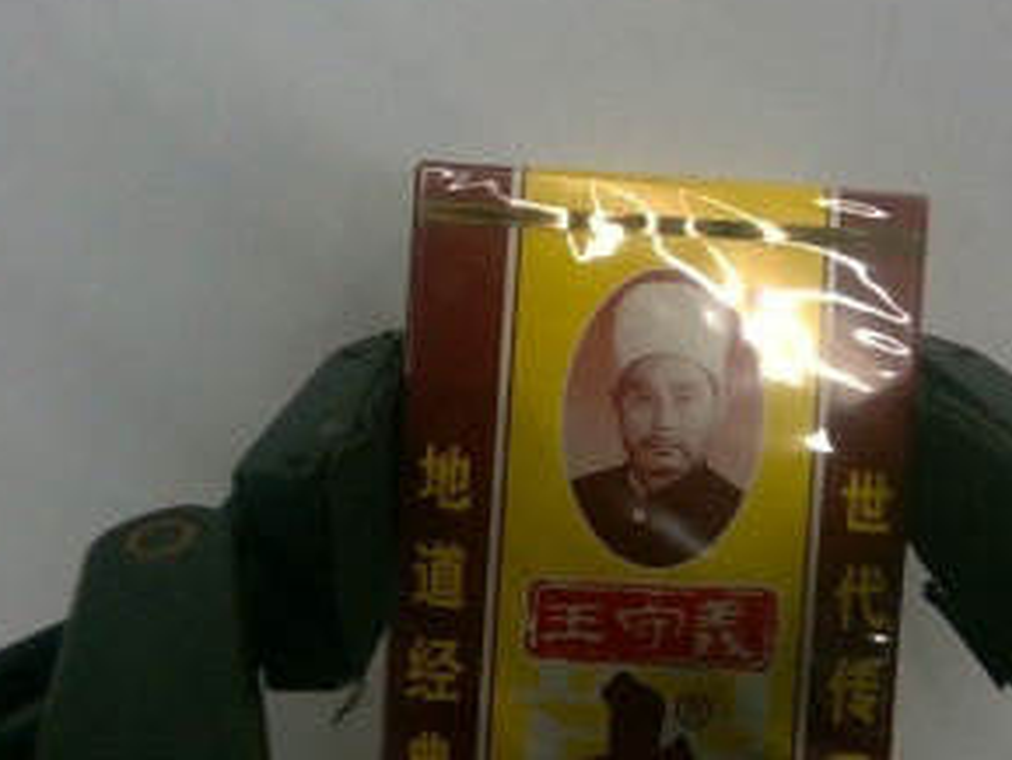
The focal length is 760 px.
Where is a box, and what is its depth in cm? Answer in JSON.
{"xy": [660, 323], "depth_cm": 8.0}
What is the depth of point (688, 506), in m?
0.082
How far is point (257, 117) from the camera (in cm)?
11.0
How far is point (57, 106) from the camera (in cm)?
11.0
